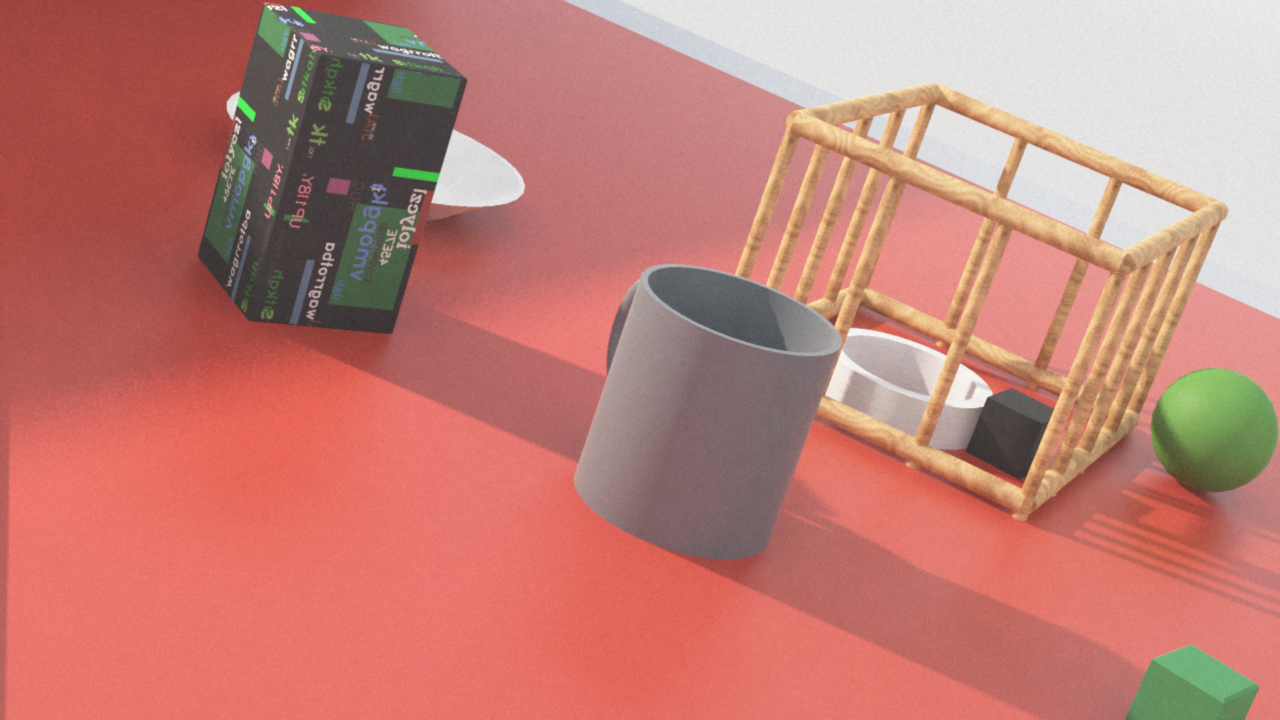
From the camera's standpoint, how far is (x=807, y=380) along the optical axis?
91.4 centimetres

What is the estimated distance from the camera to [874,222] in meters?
1.093

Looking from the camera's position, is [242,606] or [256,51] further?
[256,51]

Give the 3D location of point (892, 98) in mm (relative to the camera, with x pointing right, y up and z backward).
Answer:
(136, 141, -1211)

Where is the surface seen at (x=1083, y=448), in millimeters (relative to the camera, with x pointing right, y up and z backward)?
(231, -46, -1173)

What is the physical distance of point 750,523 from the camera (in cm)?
93.4

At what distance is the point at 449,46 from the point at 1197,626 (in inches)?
30.70

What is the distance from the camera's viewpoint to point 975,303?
3.532 ft

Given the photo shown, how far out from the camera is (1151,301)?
3.755ft

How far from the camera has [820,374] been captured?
0.920 m

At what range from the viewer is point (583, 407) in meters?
1.044

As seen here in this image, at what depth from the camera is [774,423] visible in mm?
914

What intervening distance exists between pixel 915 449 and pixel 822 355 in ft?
0.667

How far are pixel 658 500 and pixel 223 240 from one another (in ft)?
0.852

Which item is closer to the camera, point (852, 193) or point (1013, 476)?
point (1013, 476)

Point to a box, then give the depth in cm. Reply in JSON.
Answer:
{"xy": [329, 170], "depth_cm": 99.8}

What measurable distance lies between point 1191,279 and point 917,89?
0.183 metres

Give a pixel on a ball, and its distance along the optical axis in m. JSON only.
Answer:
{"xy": [1214, 429], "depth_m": 1.175}

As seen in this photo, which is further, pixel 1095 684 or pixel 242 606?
pixel 1095 684
